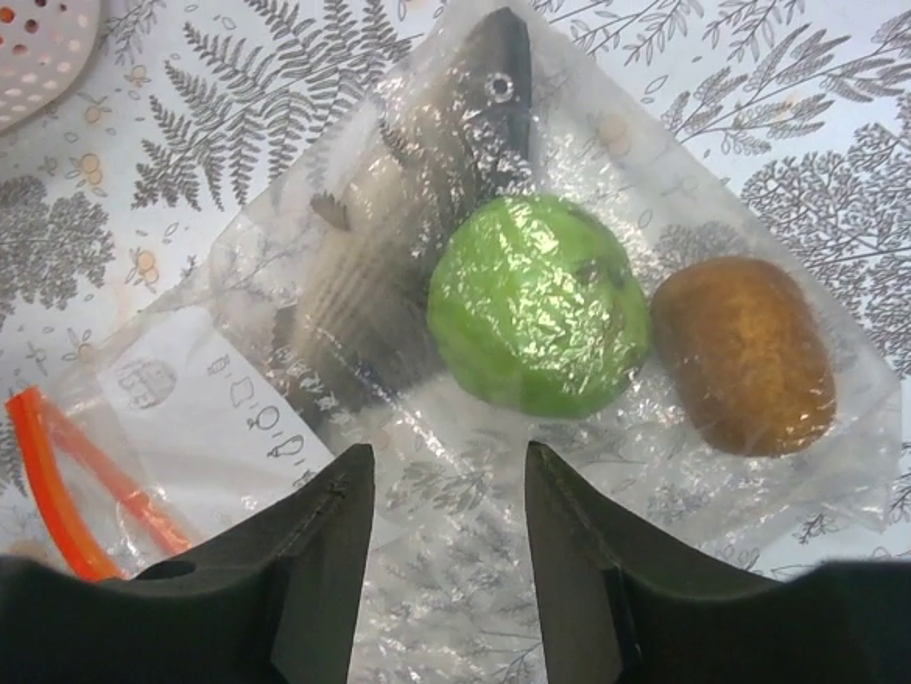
Input: Along the horizontal axis of the image, is the round light green toy fruit at (538, 304) left or right of the white basket at (22, 50)?
Output: right
Input: fingertips past the white basket at (22, 50) after moving the gripper 300 millimeters forward? Yes or no?
Output: yes
Input: answer left or right: which way must the brown toy food move to be horizontally centred in the image?
Output: left
Input: For reaching the white basket at (22, 50), does the round light green toy fruit at (538, 304) go up or down in the picture?
Output: up
